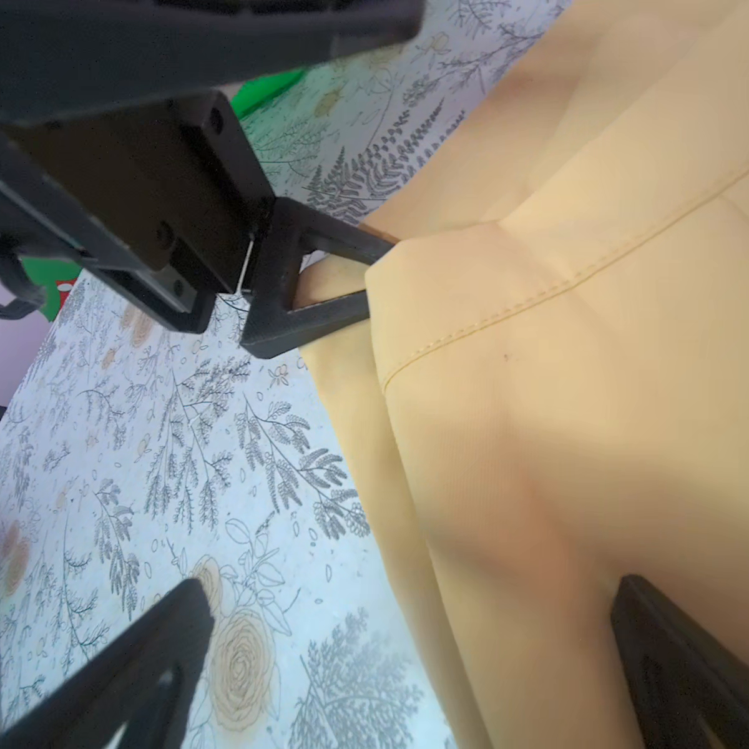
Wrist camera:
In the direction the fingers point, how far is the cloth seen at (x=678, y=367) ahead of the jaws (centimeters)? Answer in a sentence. The gripper's remaining advance to be level with the cloth seen at (x=678, y=367) is 2.8 centimeters.
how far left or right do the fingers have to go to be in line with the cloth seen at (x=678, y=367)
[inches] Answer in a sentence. The lateral move that lines the hand up with the cloth seen at (x=678, y=367) is 2.6 inches to the right.
